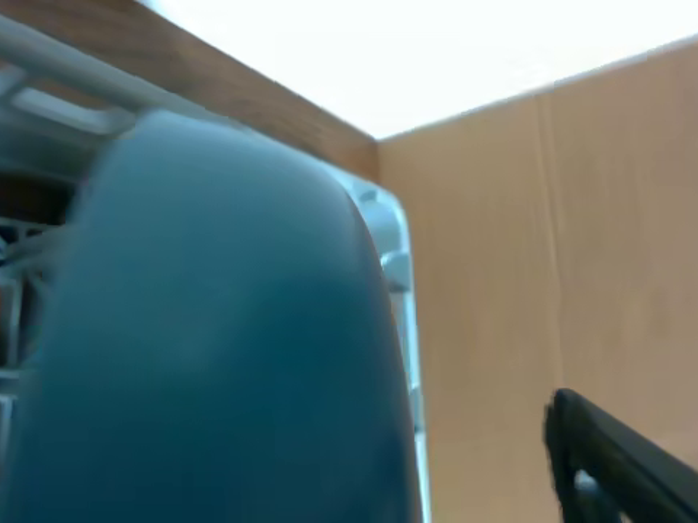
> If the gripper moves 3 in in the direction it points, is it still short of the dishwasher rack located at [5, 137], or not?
yes
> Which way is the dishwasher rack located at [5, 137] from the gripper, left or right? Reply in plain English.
Left, as far as I can tell.
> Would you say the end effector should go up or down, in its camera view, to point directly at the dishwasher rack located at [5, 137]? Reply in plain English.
Shift up.
